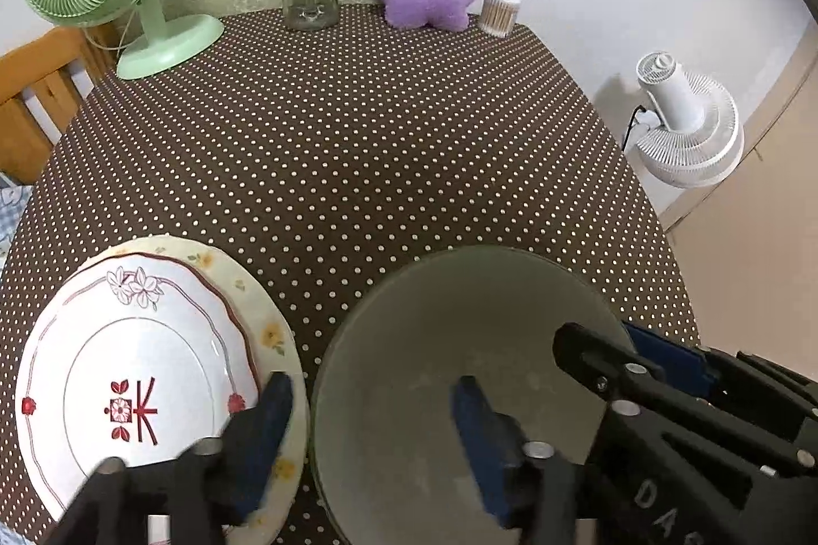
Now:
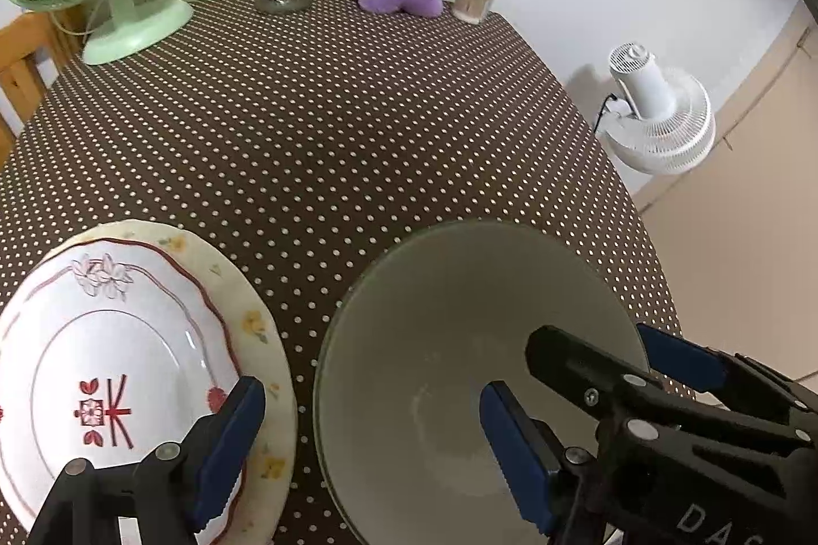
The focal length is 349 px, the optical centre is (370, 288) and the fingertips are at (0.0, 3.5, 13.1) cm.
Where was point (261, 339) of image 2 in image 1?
[279, 352]
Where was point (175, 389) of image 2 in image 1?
[198, 393]
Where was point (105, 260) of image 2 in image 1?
[138, 273]
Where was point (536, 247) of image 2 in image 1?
[537, 272]
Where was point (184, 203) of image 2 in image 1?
[214, 219]
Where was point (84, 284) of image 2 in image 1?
[118, 294]
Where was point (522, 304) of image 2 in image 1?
[523, 321]
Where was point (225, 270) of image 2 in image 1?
[248, 286]
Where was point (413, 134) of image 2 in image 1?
[437, 153]
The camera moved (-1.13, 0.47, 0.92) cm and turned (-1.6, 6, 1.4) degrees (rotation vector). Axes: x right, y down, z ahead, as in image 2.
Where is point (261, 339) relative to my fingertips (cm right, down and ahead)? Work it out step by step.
Same point in image 1: (279, 352)
Lens distortion: small
Corrected for the turn = (279, 352) rotated by (1.6, -6, -1.4) degrees = (241, 347)
Disparity in x = 241 - 261 = -20 px
Pixels from centre = 241 - 370 = -129 px
Depth = (focal length * move right - pixels from centre * move ahead) / disparity = (349 * (-1.13) - (-129) * 0.92) / (-20) = (-394.37 - (-118.68)) / (-20) = -275.69 / (-20) = 13.8 cm
Right of the camera ~ -4.5 cm
Down from the camera ~ 2.1 cm
From the fingertips = (right, down, depth) - fingertips = (-4.5, 2.1, 13.8) - (0.0, 3.5, 13.1) = (-4.5, -1.4, 0.7) cm
Between the fingers? maybe
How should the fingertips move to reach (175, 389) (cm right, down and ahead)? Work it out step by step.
Same point in image 1: (198, 393)
Lens distortion: too large to triangulate
Estimated depth ~ 14.2 cm
Right of the camera ~ -9.3 cm
Down from the camera ~ 4.8 cm
From the fingertips = (right, down, depth) - fingertips = (-9.3, 4.8, 14.2) - (0.0, 3.5, 13.1) = (-9.3, 1.3, 1.1) cm
Between the fingers? no
